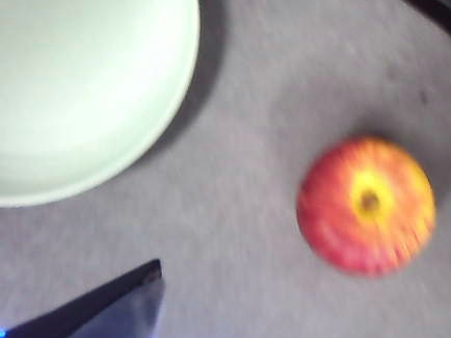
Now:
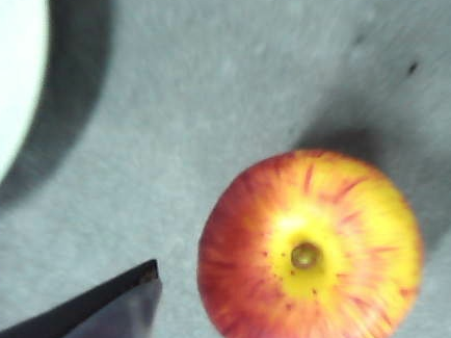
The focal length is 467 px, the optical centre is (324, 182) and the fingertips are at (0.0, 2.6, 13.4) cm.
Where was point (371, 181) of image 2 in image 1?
[410, 161]
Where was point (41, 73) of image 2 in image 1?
[193, 60]
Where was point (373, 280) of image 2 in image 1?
[411, 217]
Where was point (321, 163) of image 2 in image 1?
[383, 147]
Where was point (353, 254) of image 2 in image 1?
[400, 201]
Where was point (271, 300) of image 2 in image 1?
[351, 225]
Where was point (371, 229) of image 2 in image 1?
[410, 187]
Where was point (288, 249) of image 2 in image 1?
[361, 196]
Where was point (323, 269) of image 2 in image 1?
[380, 210]
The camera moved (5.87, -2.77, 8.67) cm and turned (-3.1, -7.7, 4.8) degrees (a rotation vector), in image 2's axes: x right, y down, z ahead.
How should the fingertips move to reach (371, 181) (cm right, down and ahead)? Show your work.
Match in image 1: (410, 161)
Lens distortion: small
Corrected for the turn = (410, 161) rotated by (3.1, 7.7, -4.8) degrees = (474, 124)
Shift in x = 474 - 371 = 103 px
Pixels from centre = 474 - 324 = 150 px
Depth = (focal length × move right - pixels from centre × move ahead) / shift = (467 × 5.87 - 150 × 8.67) / 103 = (2741.29 - 1300.5) / 103 = 1440.79 / 103 = 14.0 cm
Right of the camera = (x - centre x) × depth / focal length = (371 - 324) × 14.0 / 467 = 1.4 cm
Down from the camera = (y - centre y) × depth / focal length = (181 - 182) × 14.0 / 467 = 0.0 cm
Offset = (right, down, depth) - fingertips = (1.4, 0.0, 14.0) - (0.0, 2.6, 13.4) = (1.4, -2.6, 0.6) cm
If I closed now, would that point be between the fingertips? no
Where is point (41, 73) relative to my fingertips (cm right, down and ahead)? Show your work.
Match in image 1: (193, 60)
Lens distortion: small
Corrected for the turn = (193, 60) rotated by (3.1, 7.7, -4.8) degrees = (247, 45)
Shift in x = 247 - 41 = 206 px
Pixels from centre = 247 - 324 = -77 px
Depth = (focal length × move right - pixels from centre × move ahead) / shift = (467 × 5.87 - (-77) × 8.67) / 206 = (2741.29 - (-667.59)) / 206 = 3408.88 / 206 = 16.5 cm
Right of the camera = (x - centre x) × depth / focal length = (41 - 324) × 16.5 / 467 = -10.0 cm
Down from the camera = (y - centre y) × depth / focal length = (73 - 182) × 16.5 / 467 = -3.9 cm
Offset = (right, down, depth) - fingertips = (-10.0, -3.9, 16.5) - (0.0, 2.6, 13.4) = (-10.0, -6.5, 3.1) cm
If I closed now, would that point be between the fingertips? no
